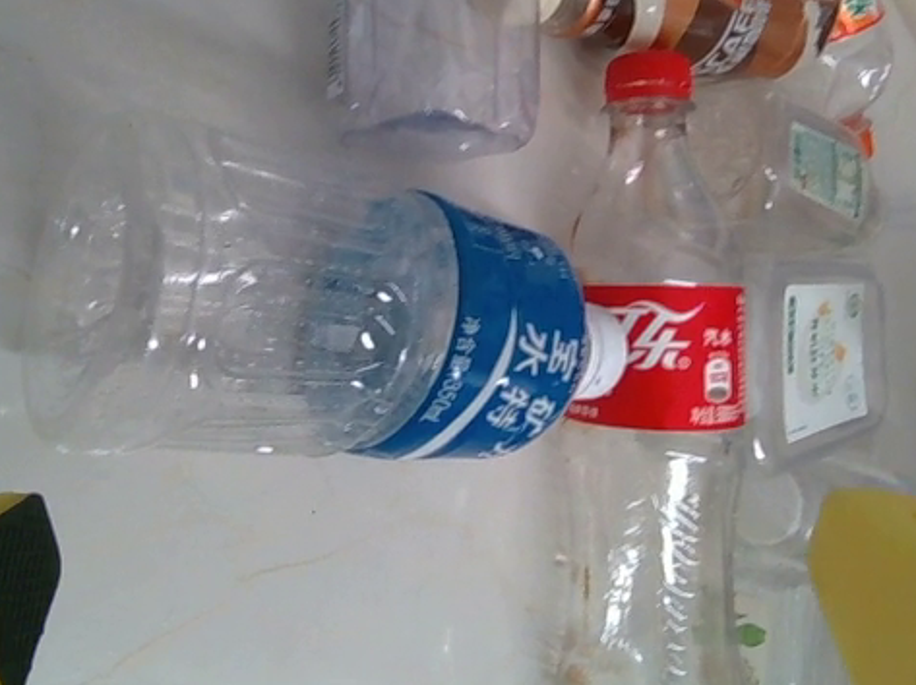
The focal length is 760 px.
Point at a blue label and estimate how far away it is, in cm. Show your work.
Location: (518, 353)
Edges: (457, 455), (519, 229)
Size in the image = √((519 − 457)² + (455 − 229)²) = 234 px
Real size ≈ 5.6 cm
Depth = focal length × real size ÷ size in the image = 760 × 5.6 ÷ 234 = 18.2 cm
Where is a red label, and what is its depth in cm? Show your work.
Location: (680, 384)
Edges: (656, 285), (656, 428)
Size in the image = 428 − 285 = 143 px
Real size ≈ 4.4 cm
Depth = focal length × real size ÷ size in the image = 760 × 4.4 ÷ 143 = 23.4 cm
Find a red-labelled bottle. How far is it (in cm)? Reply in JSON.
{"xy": [651, 449], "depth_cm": 23.8}
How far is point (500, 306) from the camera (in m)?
0.171
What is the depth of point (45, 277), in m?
0.165
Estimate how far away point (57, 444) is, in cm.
16.5
